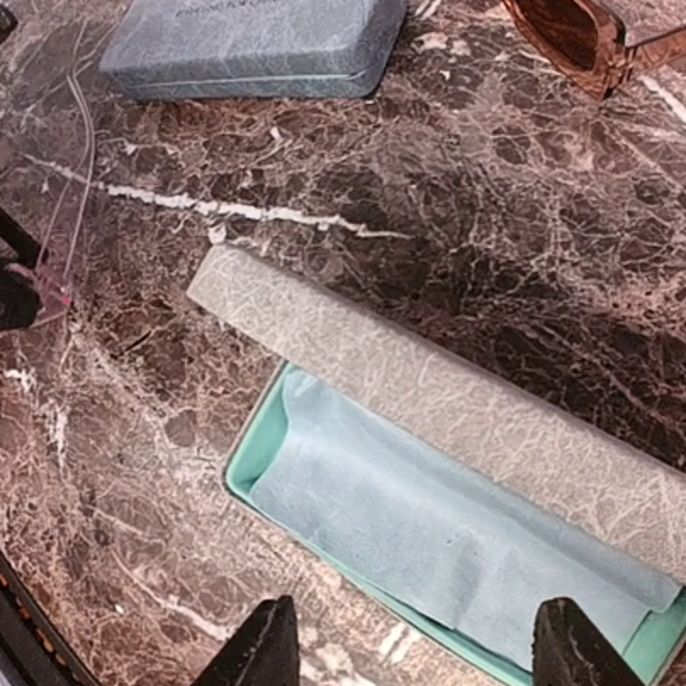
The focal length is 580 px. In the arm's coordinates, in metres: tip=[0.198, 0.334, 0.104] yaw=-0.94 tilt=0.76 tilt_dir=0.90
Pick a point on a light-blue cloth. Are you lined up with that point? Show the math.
Light-blue cloth: pixel (447, 542)
Spot straight below the gripper: (484, 568)
Gap right in the image ≈ -0.012 m
Gap up in the image ≈ 0.009 m
Image right, in the arm's axes = (cos(yaw), sin(yaw)) = (cos(-0.94), sin(-0.94)) = (0.590, -0.808)
Image up, in the arm's axes = (-sin(yaw), cos(yaw)) = (0.808, 0.590)
Move = gap right * image right + gap up * image up = -0.012 * (0.590, -0.808) + 0.009 * (0.808, 0.590) = (0.000, 0.015) m
New position = tip + move = (0.198, 0.334) + (0.000, 0.015) = (0.198, 0.349) m
Length of the move = sqrt(0.000^2 + 0.015^2) = 0.015 m
Lined up (within 0.02 m)? 0.015 < 0.02, so yes
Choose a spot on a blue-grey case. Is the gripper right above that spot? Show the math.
Blue-grey case: pixel (296, 26)
Spot straight below the gripper: (484, 568)
Gap right in the image ≈ -0.066 m
Gap up in the image ≈ 0.211 m
Image right, in the arm's axes = (cos(yaw), sin(yaw)) = (cos(-0.94), sin(-0.94)) = (0.590, -0.808)
Image up, in the arm's axes = (-sin(yaw), cos(yaw)) = (0.808, 0.590)
Move = gap right * image right + gap up * image up = -0.066 * (0.590, -0.808) + 0.211 * (0.808, 0.590) = (0.132, 0.178) m
New position = tip + move = (0.198, 0.334) + (0.132, 0.178) = (0.330, 0.512) m
Length of the move = sqrt(0.132^2 + 0.178^2) = 0.222 m
Lined up (within 0.02 m)? 0.222 >= 0.02, so no
